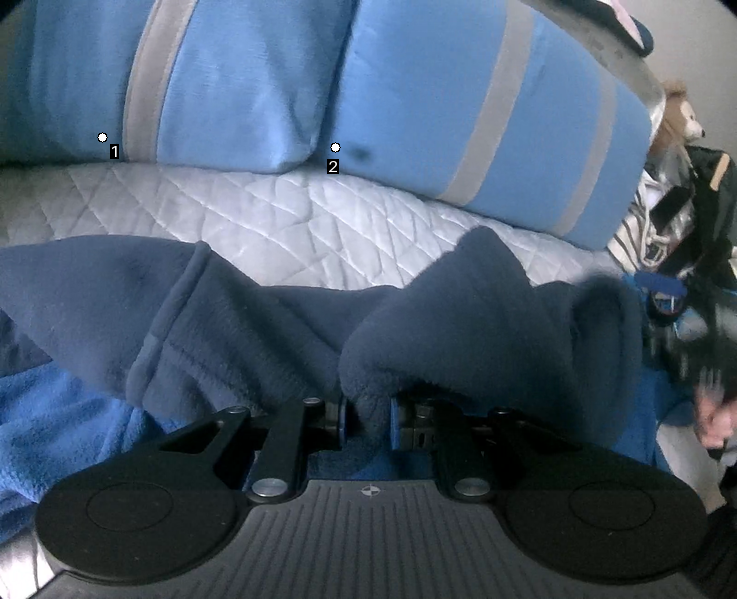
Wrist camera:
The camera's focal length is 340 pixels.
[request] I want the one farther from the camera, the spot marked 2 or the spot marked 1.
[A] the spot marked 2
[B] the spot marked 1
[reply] A
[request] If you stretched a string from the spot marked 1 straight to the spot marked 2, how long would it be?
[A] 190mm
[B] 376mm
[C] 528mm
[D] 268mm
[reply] D
